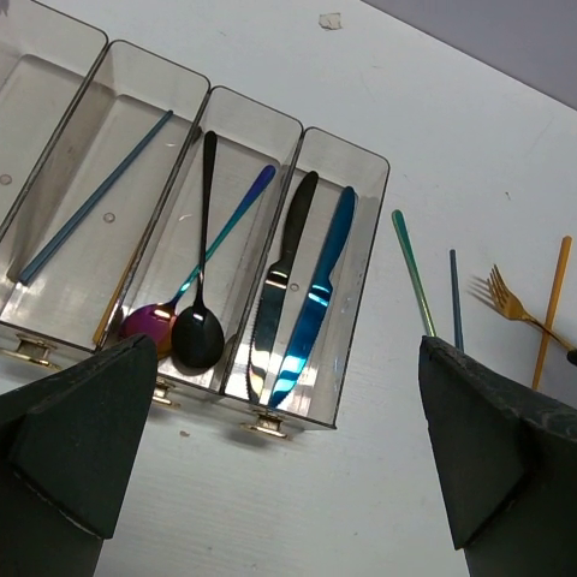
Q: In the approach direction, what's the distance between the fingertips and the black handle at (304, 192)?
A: roughly 10.1 in
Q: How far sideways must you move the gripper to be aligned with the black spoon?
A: 2.8 in left
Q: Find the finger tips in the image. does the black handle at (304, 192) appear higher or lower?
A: higher
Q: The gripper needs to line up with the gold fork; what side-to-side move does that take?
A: 8.2 in right
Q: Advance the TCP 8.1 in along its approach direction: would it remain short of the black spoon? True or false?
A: false
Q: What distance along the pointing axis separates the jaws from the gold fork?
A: roughly 8.1 in
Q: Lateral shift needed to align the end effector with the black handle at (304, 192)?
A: 0.2 in right
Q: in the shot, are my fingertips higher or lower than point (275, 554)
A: higher
